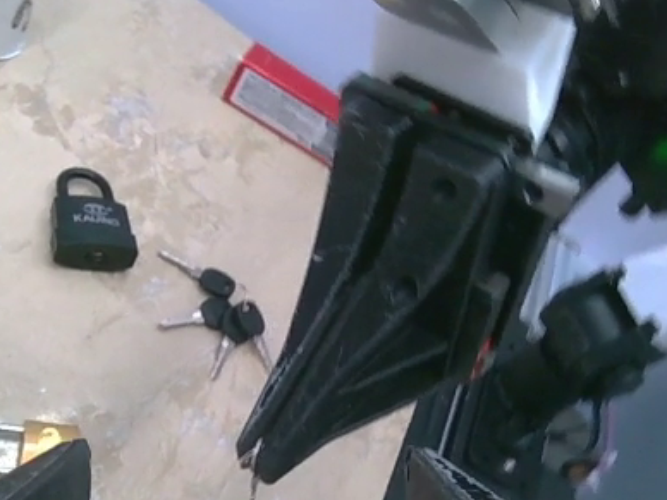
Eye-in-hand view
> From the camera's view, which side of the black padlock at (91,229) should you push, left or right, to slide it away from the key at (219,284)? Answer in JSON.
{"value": "right"}
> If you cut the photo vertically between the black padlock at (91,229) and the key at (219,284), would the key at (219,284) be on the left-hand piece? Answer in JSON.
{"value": "no"}
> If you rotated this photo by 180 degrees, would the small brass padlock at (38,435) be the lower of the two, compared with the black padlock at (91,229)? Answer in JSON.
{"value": "no"}
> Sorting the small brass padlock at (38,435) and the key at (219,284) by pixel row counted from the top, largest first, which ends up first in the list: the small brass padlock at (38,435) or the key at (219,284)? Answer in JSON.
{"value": "the small brass padlock"}
